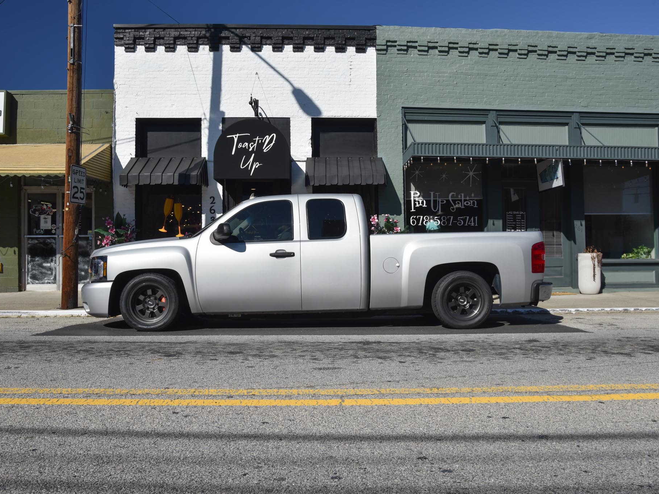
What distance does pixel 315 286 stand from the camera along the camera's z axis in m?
7.11

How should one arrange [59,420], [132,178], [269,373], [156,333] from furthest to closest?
[132,178] > [156,333] > [269,373] > [59,420]

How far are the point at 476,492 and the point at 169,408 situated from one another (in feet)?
7.49

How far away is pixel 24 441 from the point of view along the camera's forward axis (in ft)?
10.9

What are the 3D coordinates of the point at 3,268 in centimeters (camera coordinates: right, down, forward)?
(-811, 53, 1355)

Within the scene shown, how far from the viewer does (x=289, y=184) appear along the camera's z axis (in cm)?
1325

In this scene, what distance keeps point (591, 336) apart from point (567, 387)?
2970 mm

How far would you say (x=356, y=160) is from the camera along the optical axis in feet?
43.1

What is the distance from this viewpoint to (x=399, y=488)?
8.74 ft

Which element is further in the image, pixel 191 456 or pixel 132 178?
pixel 132 178

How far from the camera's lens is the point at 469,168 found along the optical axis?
13647 millimetres

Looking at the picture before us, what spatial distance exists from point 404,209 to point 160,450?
11.0 metres

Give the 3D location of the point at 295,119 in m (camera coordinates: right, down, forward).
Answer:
(-0.86, -3.22, 13.55)

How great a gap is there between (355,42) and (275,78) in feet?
7.39

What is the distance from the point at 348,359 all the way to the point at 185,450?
8.45 feet

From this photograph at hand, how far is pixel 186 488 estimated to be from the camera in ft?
8.82

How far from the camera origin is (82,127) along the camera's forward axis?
1377cm

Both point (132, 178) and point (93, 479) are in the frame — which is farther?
point (132, 178)

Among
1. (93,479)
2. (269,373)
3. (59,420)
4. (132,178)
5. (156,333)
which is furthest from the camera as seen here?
(132,178)

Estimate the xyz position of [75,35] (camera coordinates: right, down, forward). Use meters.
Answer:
(-4.81, -4.00, 10.29)

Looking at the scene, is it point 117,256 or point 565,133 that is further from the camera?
point 565,133

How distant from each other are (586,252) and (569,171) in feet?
7.02

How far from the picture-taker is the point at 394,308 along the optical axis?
7.31m
